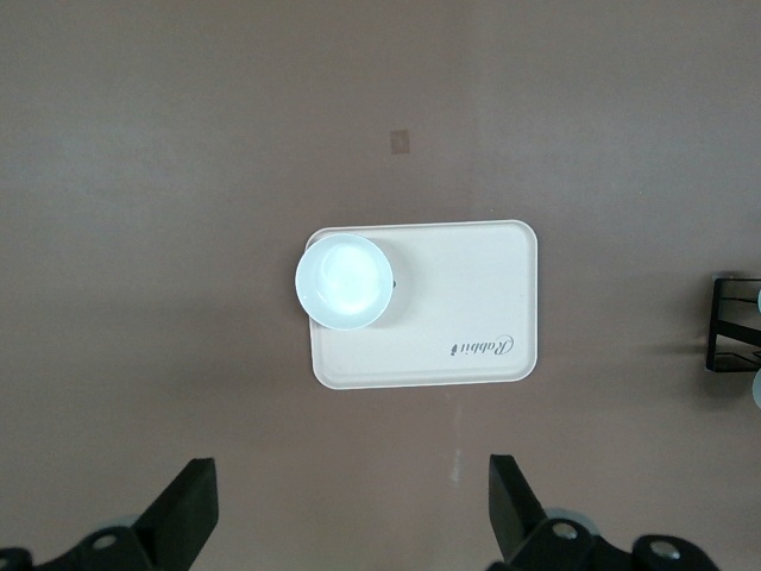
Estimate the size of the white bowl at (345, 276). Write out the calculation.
Actual size ≈ 12.1 cm
Opposite edges: (344, 233), (344, 330)
Apparent size = 330 - 233 = 97 px
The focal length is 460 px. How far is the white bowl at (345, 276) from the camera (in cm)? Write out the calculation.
Distance from the camera = focal length · actual size / apparent size = 460 · 12.1 / 97 = 57.4 cm
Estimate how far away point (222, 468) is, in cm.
65.3
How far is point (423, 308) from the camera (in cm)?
62.2
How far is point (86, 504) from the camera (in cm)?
65.8
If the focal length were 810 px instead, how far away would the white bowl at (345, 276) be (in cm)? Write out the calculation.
Distance from the camera = focal length · actual size / apparent size = 810 · 12.1 / 97 = 101.0 cm
